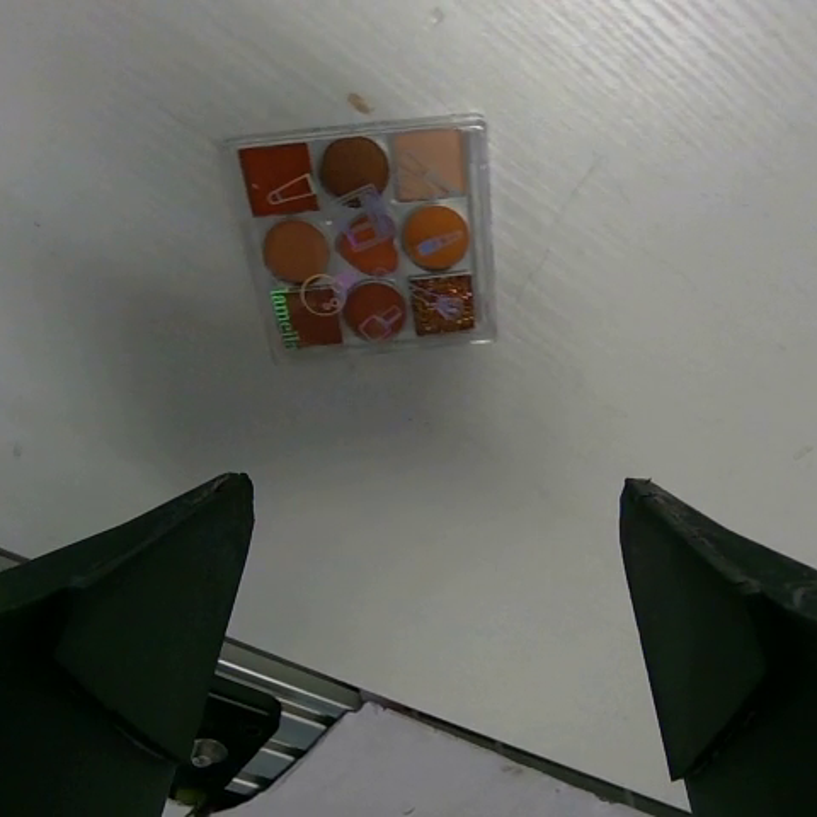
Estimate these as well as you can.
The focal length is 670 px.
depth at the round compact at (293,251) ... 19.5 centimetres
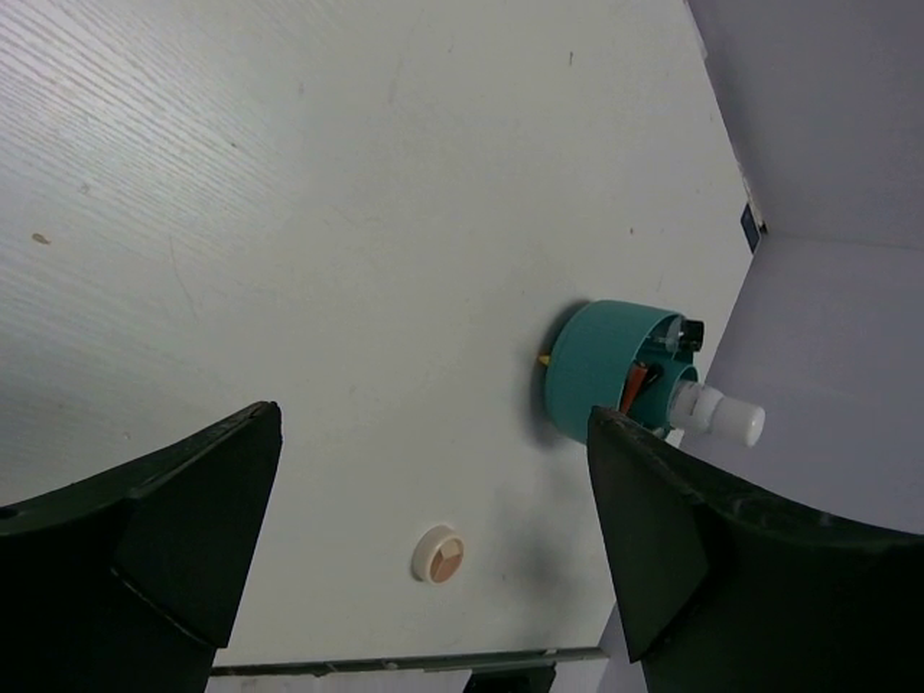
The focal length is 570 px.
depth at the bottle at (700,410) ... 47.8 centimetres
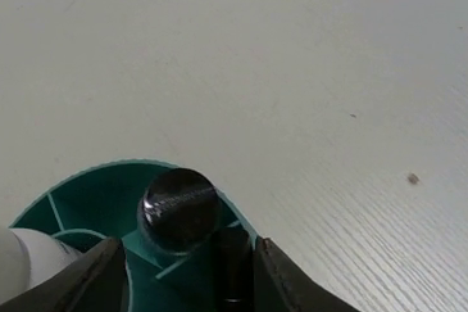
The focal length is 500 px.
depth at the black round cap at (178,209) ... 19.1 centimetres
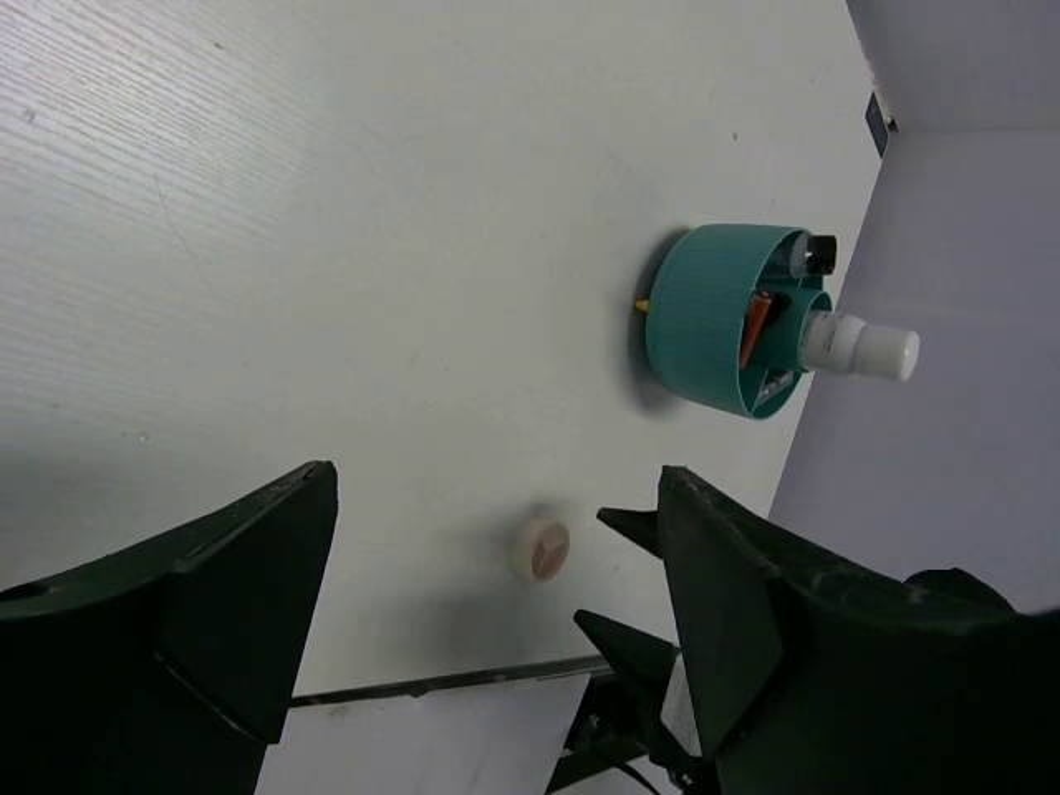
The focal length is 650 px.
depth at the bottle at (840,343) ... 44.8 centimetres
